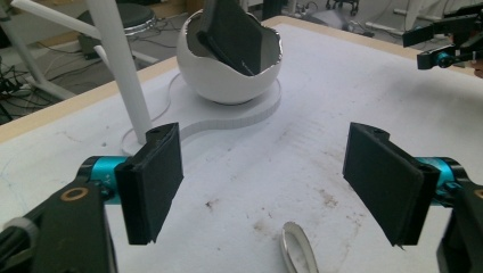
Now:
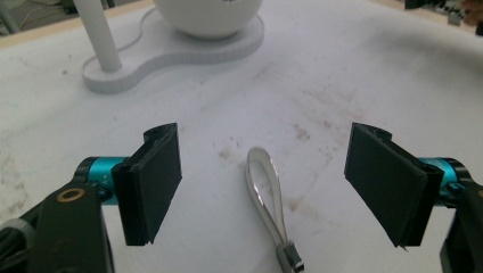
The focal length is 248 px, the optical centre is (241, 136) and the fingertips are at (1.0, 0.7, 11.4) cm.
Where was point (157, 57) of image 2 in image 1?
[186, 125]
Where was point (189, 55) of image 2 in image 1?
[215, 121]
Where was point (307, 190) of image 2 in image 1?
[341, 262]
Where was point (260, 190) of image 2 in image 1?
[296, 263]
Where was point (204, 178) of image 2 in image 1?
[242, 253]
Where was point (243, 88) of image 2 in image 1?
[268, 152]
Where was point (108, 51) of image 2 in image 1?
[142, 120]
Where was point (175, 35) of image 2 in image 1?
[201, 102]
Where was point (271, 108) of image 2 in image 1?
[297, 173]
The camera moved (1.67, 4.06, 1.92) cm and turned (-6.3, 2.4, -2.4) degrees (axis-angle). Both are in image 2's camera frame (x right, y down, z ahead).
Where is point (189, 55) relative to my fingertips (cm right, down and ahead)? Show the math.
Match in image 1: (215, 121)
Lens distortion: small
Without the rotation = (215, 121) rotated by (6.3, -2.4, 2.4) degrees = (205, 92)
Shift in y = 92 - 55 = 37 px
Pixels from centre = 92 - 136 = -44 px
Depth = (focal length * move down - pixels from centre * move ahead) / shift = (248 * 4.06 - (-44) * 1.92) / 37 = (1006.88 - (-84.48)) / 37 = 1091.36 / 37 = 29.5 cm
Right of the camera = (x - centre x) * depth / focal length = (189 - 241) * 29.5 / 248 = -6.2 cm
Down from the camera = (y - centre y) * depth / focal length = (55 - 136) * 29.5 / 248 = -9.6 cm
Offset = (right, down, depth) - fingertips = (-6.2, -9.6, 29.5) - (1.0, 0.7, 11.4) = (-7.2, -10.3, 18.1) cm
Between the fingers? no
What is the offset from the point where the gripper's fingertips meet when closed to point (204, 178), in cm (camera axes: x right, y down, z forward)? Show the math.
Match in image 1: (242, 253)
Lens distortion: small
Without the rotation = (242, 253) rotated by (6.3, -2.4, 2.4) degrees = (228, 221)
Shift in y = 221 - 178 = 43 px
Pixels from centre = 221 - 136 = 85 px
Depth = (focal length * move down - pixels from centre * move ahead) / shift = (248 * 4.06 - 85 * 1.92) / 43 = (1006.88 - 163.2) / 43 = 843.68 / 43 = 19.6 cm
Right of the camera = (x - centre x) * depth / focal length = (204 - 241) * 19.6 / 248 = -2.9 cm
Down from the camera = (y - centre y) * depth / focal length = (178 - 136) * 19.6 / 248 = 3.3 cm
Offset = (right, down, depth) - fingertips = (-2.9, 3.3, 19.6) - (1.0, 0.7, 11.4) = (-3.9, 2.6, 8.2) cm
Between the fingers? no
